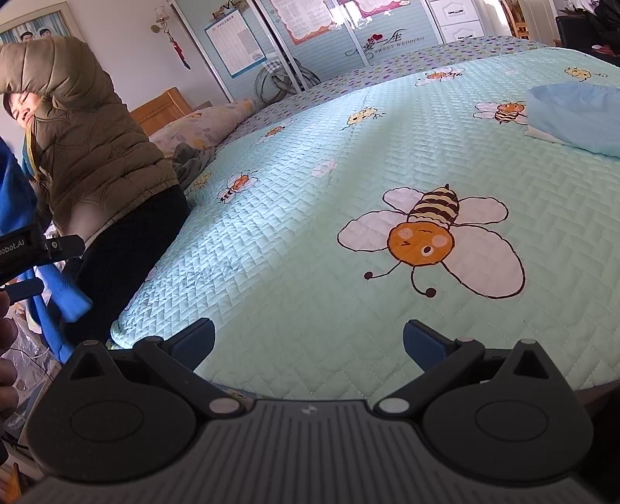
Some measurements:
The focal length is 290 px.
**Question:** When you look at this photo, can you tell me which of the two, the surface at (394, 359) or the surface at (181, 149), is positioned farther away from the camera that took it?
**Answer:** The surface at (181, 149)

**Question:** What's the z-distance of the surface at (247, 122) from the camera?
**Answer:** 154.7 cm

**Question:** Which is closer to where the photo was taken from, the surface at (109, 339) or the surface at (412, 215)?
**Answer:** The surface at (412, 215)

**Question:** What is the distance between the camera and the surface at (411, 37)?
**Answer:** 179.6 cm

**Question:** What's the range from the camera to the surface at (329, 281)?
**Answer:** 27.6 cm

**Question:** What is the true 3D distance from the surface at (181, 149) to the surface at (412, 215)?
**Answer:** 111.8 cm

